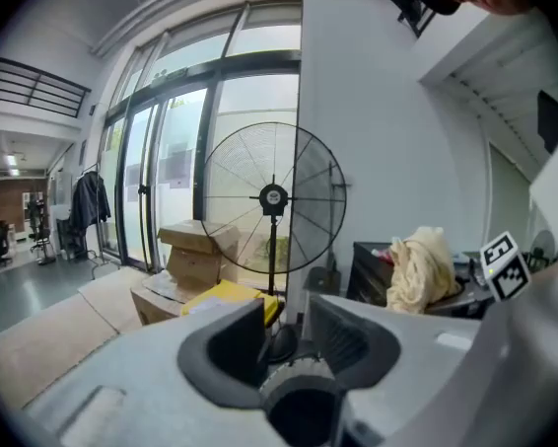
Q1. Please tell me the depth of pixel x=279, y=101 as seen from the camera.
1. 1234 mm 2. 2209 mm
A1. 1

Q2. Is pixel x=204, y=100 out past 620 mm from the camera?
1. Yes 2. No
A2. 1

Q3. Looking at this photo, what's the depth of pixel x=354, y=226?
1. 1643 mm 2. 1002 mm
A3. 2

Q4. Tell me the distance from the viewpoint to pixel x=275, y=222.
1. 827 mm 2. 1697 mm
A4. 1

Q5. is pixel x=184, y=295 closer than 570 mm to the camera
1. No 2. Yes
A5. 1

Q6. How far from the camera would you say pixel x=406, y=184 is?
1. 913 mm 2. 244 mm 3. 126 mm 4. 472 mm
A6. 1

Q7. Give me the range from the camera to pixel x=327, y=288.
1. 1227 mm 2. 2496 mm 3. 860 mm 4. 1750 mm
A7. 3

